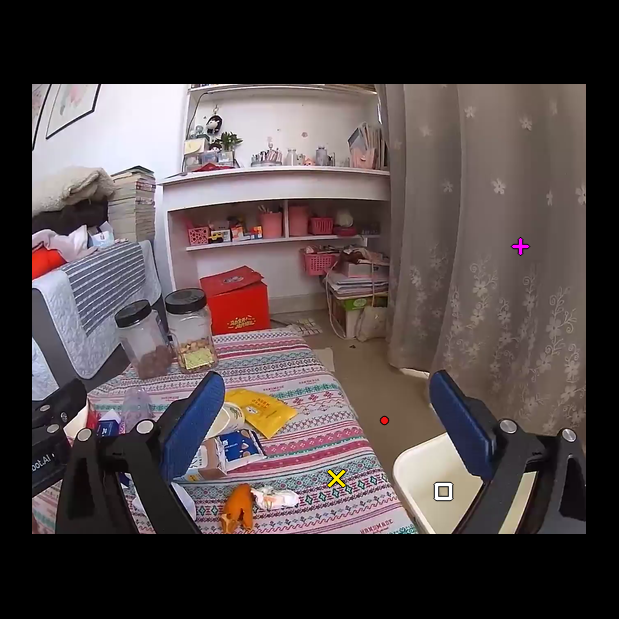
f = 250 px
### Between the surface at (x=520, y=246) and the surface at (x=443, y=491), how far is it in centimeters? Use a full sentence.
As the crow flies, the surface at (x=443, y=491) to the surface at (x=520, y=246) is 57.6 cm.

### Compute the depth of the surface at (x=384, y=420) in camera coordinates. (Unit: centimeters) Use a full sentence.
The estimated depth of the surface at (x=384, y=420) from the camera is 68.9 cm.

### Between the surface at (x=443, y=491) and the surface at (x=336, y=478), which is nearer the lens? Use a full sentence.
The surface at (x=336, y=478) and the surface at (x=443, y=491) differ in depth, and the closer of them is the surface at (x=336, y=478).

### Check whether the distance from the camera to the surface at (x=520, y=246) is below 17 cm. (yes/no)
No

